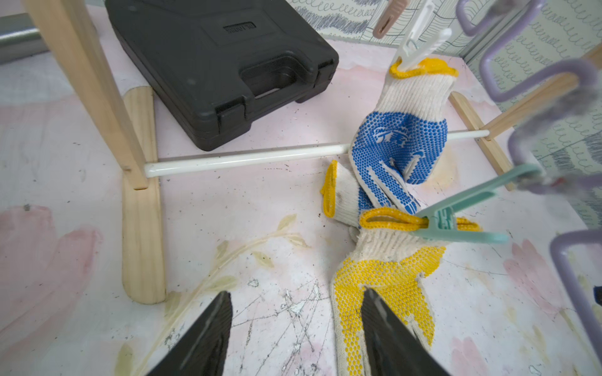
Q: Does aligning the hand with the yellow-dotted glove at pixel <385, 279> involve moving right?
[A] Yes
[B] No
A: [A]
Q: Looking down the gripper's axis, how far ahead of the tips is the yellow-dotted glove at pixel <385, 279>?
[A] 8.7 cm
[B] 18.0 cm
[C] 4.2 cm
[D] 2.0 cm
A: [A]
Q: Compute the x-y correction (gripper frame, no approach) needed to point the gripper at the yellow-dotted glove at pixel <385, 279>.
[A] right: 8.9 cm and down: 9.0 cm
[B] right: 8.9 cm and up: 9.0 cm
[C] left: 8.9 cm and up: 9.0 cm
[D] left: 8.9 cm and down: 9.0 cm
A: [A]
